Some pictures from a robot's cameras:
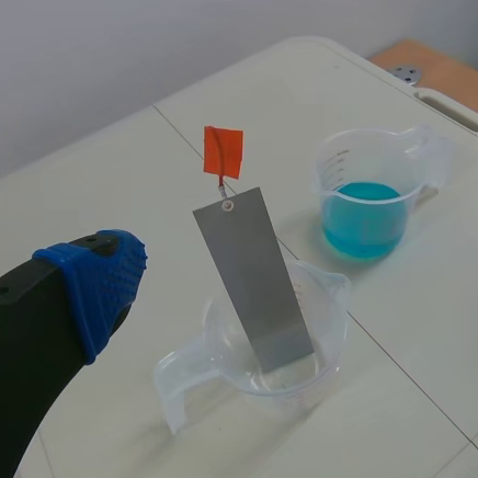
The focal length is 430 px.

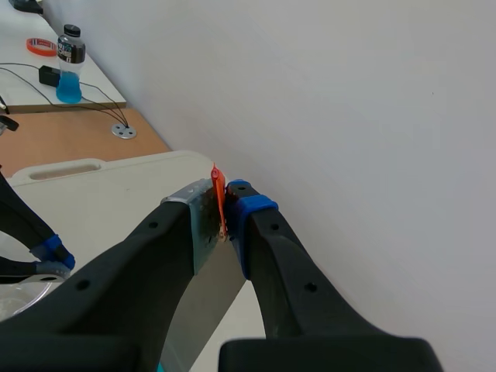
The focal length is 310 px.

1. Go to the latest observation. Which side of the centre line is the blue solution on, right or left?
left
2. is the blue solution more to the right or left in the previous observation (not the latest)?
right
